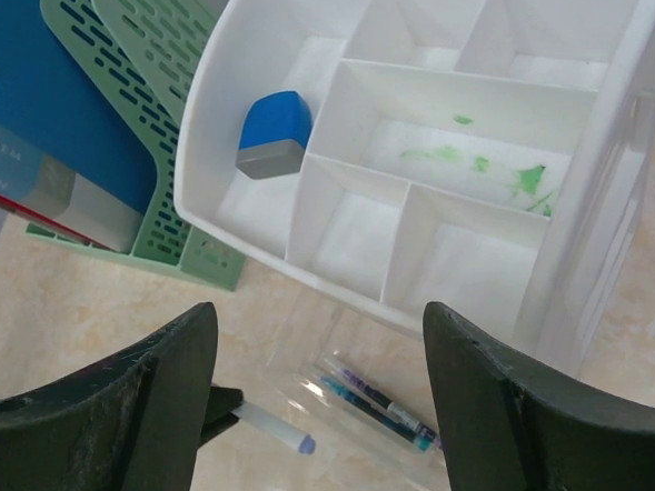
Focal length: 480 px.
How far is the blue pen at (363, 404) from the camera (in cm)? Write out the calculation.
Actual size ≈ 12.2 cm
Opposite edges: (321, 377), (428, 447)
Size in pixels = √((428 − 321)² + (447 − 377)²) = 128 px
Depth = focal length × actual size / size in pixels = 480 × 12.2 / 128 = 45.8 cm
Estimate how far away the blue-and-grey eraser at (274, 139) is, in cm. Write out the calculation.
Actual size ≈ 5.6 cm
Opposite edges: (266, 176), (285, 91)
Size in pixels = √((285 − 266)² + (176 − 91)²) = 87 px
Depth = focal length × actual size / size in pixels = 480 × 5.6 / 87 = 30.9 cm
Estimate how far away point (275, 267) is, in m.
0.263
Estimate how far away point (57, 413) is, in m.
0.065
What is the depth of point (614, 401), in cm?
7.8
